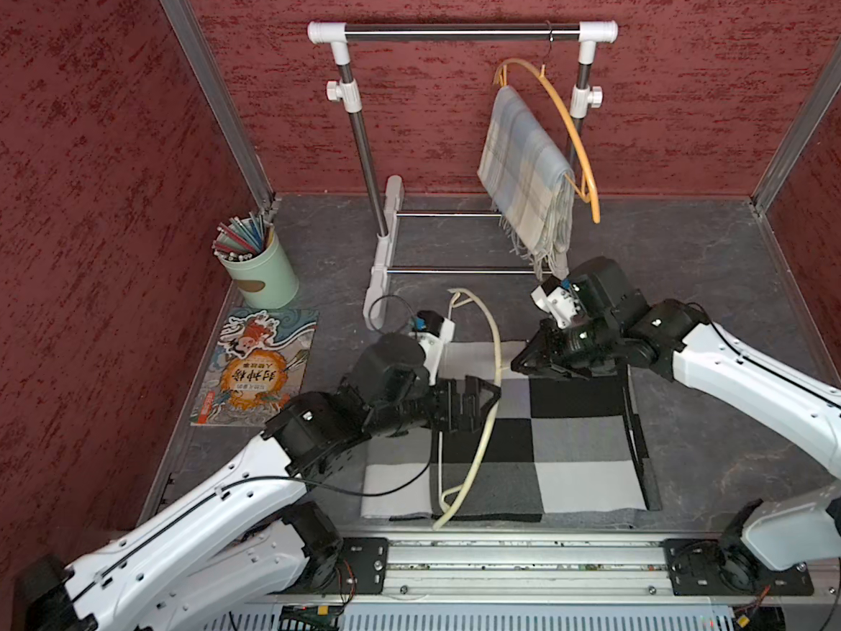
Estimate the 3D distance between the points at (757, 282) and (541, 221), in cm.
52.7
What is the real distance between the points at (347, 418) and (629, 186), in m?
0.906
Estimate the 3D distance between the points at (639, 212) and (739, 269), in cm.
24.7
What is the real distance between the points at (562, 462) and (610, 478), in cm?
7.8
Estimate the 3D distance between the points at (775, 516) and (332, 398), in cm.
52.7
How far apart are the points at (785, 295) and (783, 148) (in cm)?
32.3
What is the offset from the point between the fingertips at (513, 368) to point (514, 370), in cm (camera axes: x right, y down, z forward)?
0.1, 0.1, -1.1
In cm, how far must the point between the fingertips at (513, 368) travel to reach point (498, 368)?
2.7
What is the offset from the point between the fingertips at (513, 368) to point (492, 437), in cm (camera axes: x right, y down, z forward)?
-3.1, 9.3, -2.4
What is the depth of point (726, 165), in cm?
120.5
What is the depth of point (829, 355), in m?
1.035
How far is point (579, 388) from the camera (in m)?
0.924
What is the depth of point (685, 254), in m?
1.148
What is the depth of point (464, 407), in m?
0.644
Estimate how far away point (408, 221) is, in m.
1.183
